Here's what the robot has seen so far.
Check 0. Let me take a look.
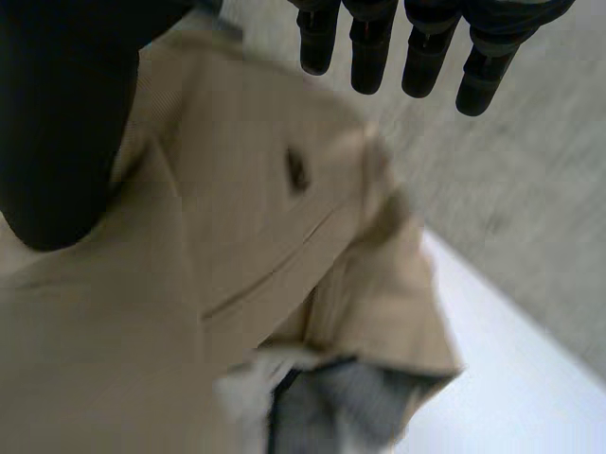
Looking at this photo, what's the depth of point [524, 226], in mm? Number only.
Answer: 482
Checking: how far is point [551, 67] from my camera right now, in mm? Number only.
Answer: 441
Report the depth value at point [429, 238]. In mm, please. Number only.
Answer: 534
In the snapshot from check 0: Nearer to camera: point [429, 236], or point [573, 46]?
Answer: point [573, 46]
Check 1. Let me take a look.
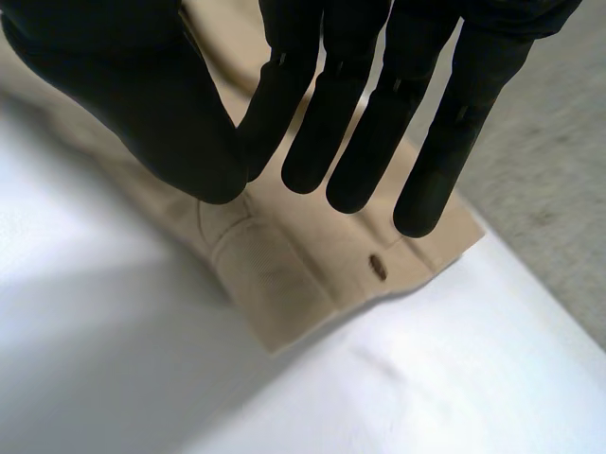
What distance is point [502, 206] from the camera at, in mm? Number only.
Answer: 619
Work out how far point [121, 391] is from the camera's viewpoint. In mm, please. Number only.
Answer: 128
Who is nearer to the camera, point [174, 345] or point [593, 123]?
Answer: point [174, 345]
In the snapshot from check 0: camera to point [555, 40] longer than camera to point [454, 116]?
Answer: No.
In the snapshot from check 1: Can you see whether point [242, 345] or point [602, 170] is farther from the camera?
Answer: point [602, 170]
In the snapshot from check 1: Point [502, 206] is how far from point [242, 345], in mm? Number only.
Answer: 585
